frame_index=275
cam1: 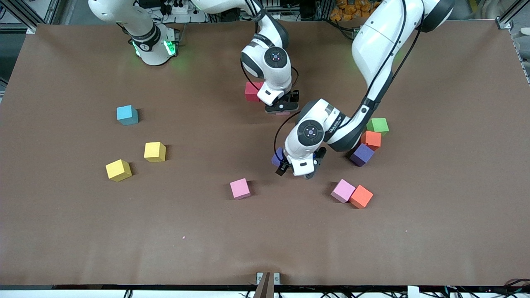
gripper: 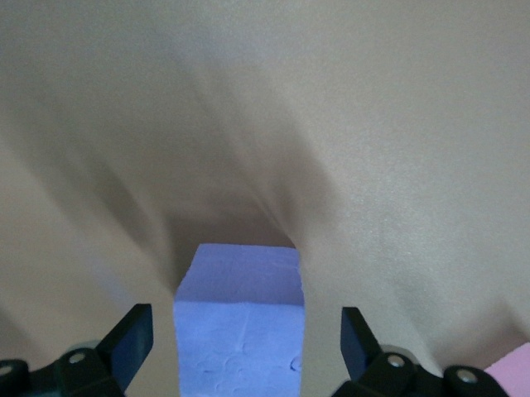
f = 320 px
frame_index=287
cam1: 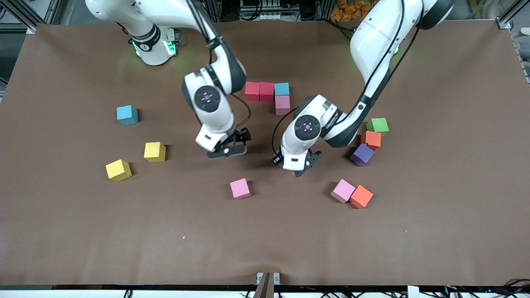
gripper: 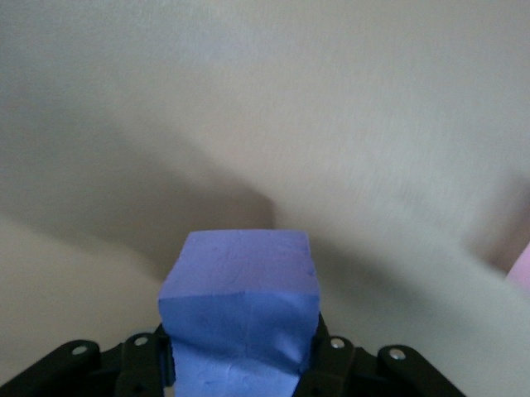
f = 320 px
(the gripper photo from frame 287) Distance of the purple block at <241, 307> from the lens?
Approx. 4.7 inches
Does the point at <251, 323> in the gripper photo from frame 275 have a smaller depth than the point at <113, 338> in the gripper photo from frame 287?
Yes
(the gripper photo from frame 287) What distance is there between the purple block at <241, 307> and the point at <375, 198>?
Approx. 4.6 inches
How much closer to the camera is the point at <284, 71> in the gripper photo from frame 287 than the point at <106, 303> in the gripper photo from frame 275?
1.5 inches
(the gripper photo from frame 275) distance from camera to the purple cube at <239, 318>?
Approx. 5.5 inches
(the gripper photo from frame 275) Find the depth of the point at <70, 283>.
Approx. 8.1 inches
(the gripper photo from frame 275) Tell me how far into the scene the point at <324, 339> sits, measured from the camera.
Approx. 8.3 inches
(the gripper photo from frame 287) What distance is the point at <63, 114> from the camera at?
Approx. 6.9 inches
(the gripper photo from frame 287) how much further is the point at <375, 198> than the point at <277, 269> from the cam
Approx. 2.5 inches
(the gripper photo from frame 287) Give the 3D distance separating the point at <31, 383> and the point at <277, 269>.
Approx. 3.4 inches
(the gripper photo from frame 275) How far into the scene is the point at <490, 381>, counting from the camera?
Approx. 3.7 inches
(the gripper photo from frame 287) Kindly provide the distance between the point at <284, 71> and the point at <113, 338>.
Approx. 8.2 inches
